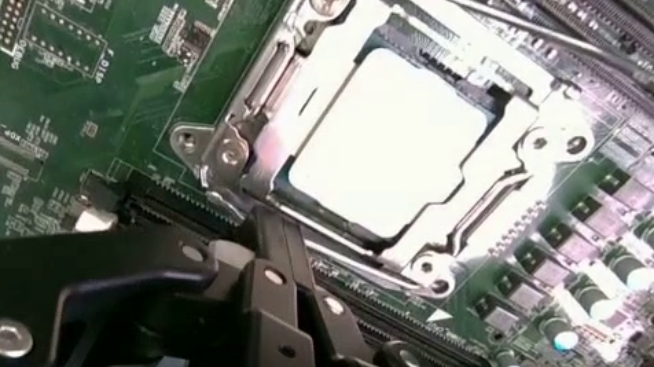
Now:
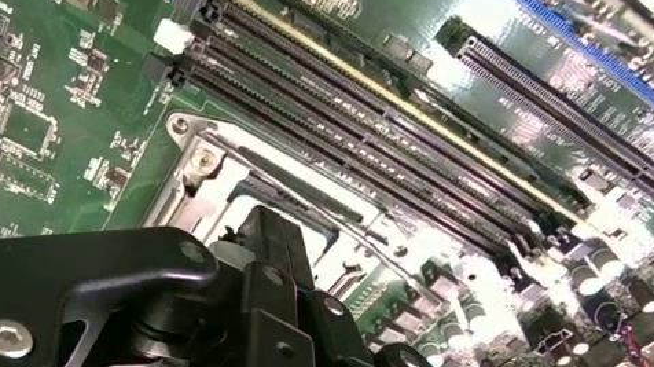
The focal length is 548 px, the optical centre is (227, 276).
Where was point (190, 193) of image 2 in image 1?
[301, 52]
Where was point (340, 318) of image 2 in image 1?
on the gripper
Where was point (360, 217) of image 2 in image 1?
[530, 92]
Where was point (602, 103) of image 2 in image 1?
out of view
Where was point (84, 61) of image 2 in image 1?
out of view
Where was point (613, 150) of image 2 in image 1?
out of view
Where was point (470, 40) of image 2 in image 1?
out of view
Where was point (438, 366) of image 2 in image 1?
[607, 316]
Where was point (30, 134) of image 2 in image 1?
out of view
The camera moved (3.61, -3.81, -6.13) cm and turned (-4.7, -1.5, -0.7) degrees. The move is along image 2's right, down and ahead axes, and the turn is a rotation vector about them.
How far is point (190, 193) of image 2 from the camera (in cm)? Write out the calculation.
In image 1: (301, 52)
Lens distortion: small
With the camera's turn undone = (301, 52) rotated by (4.7, 1.5, 0.7) degrees = (322, -2)
Parallax in y = -2 − 193 = -195 px
Pixels from centre = -2 − 276 = -278 px
Depth = (focal length × move down − pixels from centre × move ahead) ÷ parallax = (548 × (-3.81) − (-278) × (-6.13)) ÷ (-195) = (-2087.88 − 1704.14) ÷ (-195) = -3792.02 ÷ (-195) = 19.4 cm
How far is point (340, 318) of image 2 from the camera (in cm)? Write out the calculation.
In image 1: it moves with the camera, so can't triangulate
Estimated depth ≈ 12.0 cm
